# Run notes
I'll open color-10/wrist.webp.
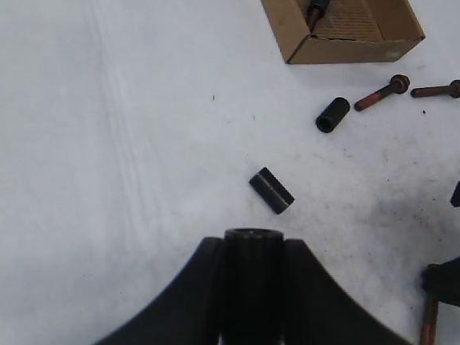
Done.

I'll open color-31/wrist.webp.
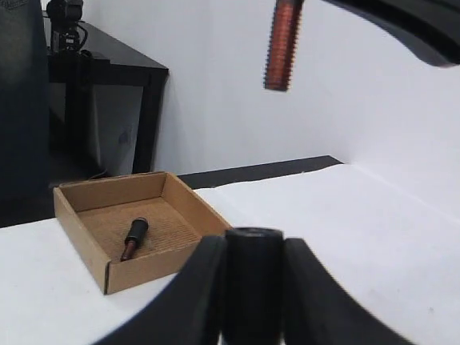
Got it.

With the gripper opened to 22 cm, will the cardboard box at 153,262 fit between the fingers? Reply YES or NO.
YES
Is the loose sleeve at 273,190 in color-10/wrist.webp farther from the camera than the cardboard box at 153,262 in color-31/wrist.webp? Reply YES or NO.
NO
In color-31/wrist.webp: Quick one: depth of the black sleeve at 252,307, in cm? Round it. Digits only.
11
